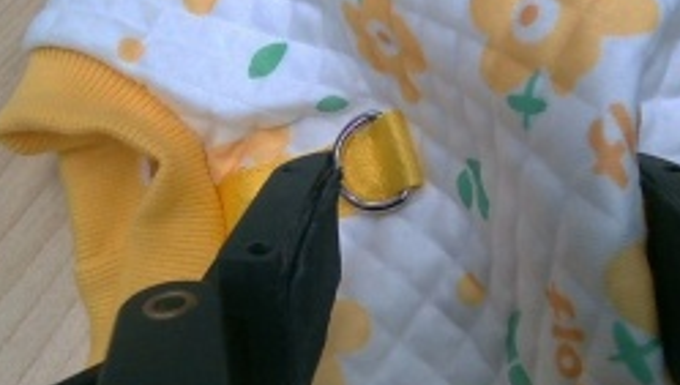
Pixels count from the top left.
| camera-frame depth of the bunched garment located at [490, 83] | 92 millimetres. |
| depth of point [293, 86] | 158 millimetres. |
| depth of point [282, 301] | 75 millimetres. |
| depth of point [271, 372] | 77 millimetres. |
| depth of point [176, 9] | 166 millimetres. |
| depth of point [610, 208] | 79 millimetres. |
